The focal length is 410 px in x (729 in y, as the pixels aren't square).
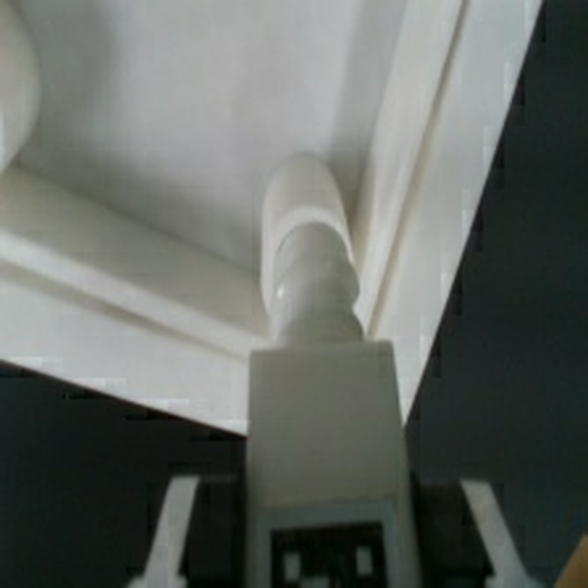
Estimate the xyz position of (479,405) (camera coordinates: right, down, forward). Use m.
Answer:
(0.088, 0.032, 0.203)

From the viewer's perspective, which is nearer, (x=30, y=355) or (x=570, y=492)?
(x=30, y=355)

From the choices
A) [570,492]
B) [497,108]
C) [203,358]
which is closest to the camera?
[497,108]

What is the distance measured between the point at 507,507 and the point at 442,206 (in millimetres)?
135

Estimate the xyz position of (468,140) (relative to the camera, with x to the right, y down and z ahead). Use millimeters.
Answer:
(55, -27, 134)

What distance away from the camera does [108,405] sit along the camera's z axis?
0.190m

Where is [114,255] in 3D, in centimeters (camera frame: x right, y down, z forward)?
(-6.5, -0.7, 14.8)

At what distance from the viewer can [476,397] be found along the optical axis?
20.2 cm

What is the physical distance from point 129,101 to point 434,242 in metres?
0.112

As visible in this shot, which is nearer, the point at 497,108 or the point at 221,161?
the point at 497,108

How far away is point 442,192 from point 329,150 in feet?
0.142

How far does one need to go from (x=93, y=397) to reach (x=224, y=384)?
0.073m

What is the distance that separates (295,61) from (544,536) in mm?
206

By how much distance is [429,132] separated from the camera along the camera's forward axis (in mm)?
135

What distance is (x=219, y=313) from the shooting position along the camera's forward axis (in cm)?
15.2

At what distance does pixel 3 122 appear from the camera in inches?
4.85

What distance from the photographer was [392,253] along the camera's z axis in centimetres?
14.8

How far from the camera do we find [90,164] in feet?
0.510

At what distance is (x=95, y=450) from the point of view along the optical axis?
19.7 cm

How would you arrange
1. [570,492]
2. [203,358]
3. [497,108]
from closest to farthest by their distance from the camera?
[497,108] < [203,358] < [570,492]

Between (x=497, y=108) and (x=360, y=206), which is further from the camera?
(x=360, y=206)

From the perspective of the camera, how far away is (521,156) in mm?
167

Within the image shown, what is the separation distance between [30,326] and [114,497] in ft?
0.264
